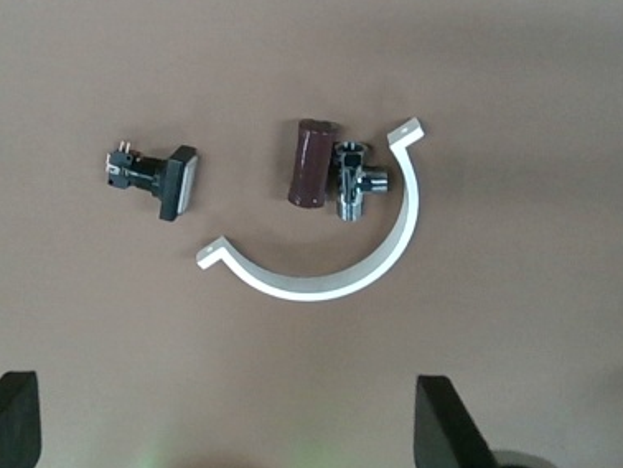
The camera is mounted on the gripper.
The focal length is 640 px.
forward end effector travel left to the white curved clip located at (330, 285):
34.0 cm.
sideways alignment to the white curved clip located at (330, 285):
6.0 cm to the right.
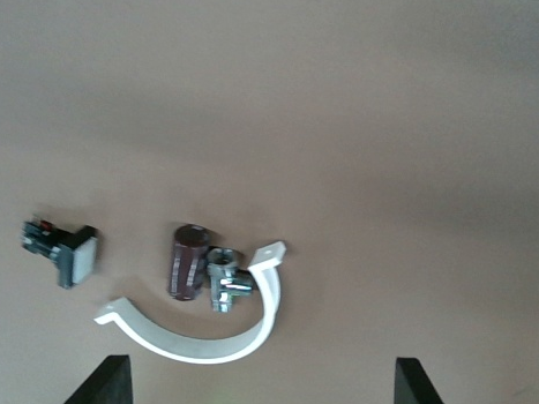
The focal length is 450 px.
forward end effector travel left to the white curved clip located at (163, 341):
26.0 cm.
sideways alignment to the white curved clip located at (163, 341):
11.3 cm to the left.
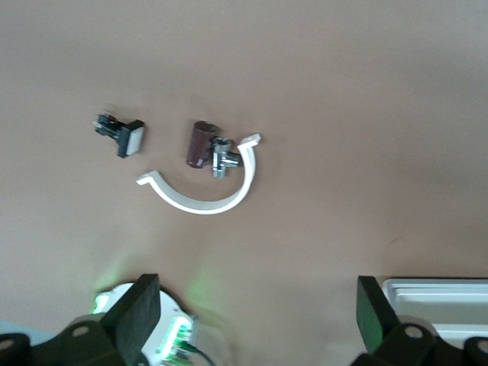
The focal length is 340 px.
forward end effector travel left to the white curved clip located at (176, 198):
34.6 cm.
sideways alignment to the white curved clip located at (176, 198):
14.8 cm to the left.
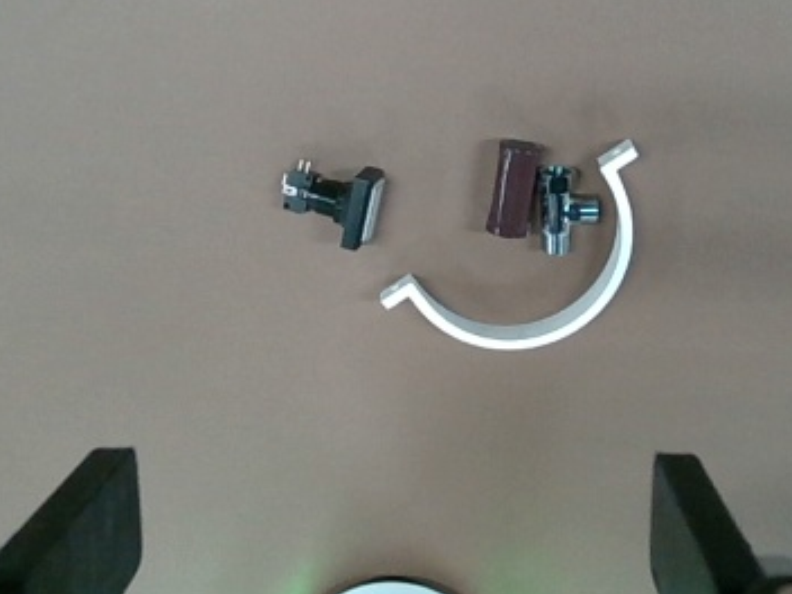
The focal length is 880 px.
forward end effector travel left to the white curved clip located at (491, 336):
43.1 cm.
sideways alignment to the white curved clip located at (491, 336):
3.8 cm to the right.
